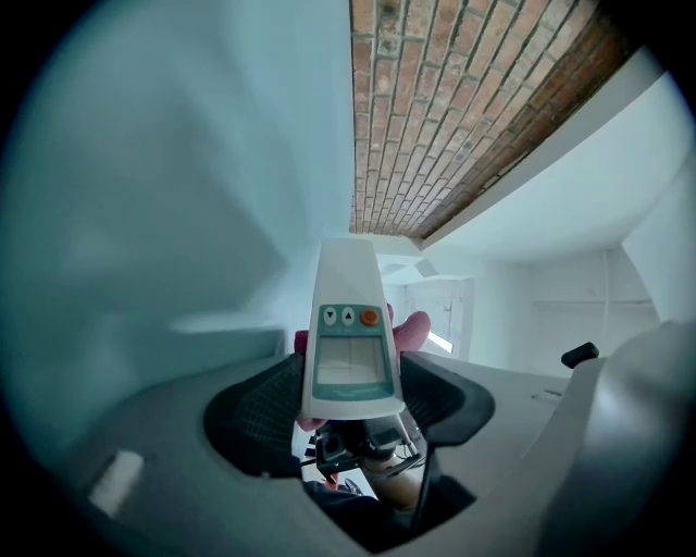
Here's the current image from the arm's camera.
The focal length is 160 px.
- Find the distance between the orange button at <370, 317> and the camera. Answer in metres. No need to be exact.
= 0.10
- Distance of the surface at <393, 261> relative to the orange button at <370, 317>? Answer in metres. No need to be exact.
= 1.74
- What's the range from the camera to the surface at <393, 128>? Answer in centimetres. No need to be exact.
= 44
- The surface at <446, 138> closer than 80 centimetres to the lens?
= yes
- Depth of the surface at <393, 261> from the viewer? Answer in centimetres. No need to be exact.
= 177
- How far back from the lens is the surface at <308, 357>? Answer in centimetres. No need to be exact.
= 8
